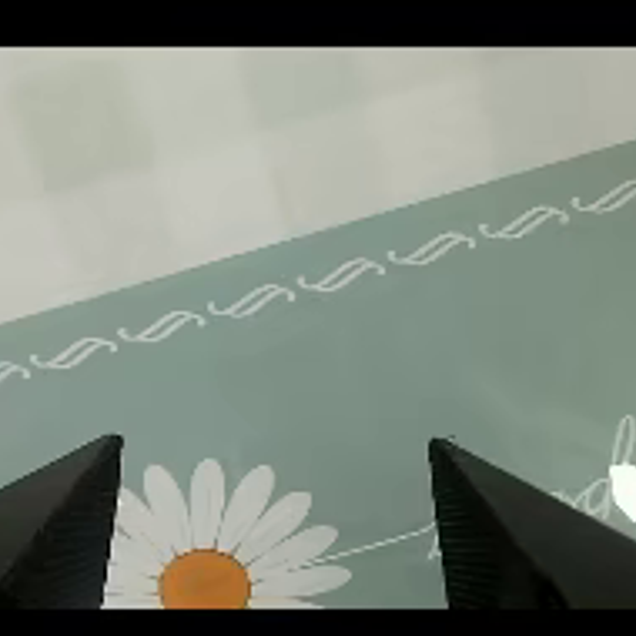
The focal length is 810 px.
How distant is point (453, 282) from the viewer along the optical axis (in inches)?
12.06

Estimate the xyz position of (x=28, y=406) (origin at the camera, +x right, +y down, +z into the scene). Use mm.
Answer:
(-112, 34, 305)

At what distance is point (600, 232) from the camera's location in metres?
0.305

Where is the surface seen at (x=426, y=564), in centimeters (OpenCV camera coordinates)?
(4.6, 10.3, 33.6)

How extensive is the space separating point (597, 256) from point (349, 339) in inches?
3.87

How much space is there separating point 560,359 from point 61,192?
0.199 metres

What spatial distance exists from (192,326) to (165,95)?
0.084m

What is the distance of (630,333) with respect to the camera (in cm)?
31.7

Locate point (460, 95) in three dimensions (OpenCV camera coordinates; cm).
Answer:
(5.0, -7.9, 28.9)

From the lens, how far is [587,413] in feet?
1.065

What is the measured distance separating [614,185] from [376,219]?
0.088 meters

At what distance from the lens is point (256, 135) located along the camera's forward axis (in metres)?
0.287

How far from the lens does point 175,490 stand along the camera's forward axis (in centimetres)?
31.9

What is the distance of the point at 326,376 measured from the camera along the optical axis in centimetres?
31.2

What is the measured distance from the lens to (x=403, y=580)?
0.337 m

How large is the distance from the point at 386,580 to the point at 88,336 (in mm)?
159

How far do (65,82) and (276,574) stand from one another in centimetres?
20.8

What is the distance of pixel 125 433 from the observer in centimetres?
31.1
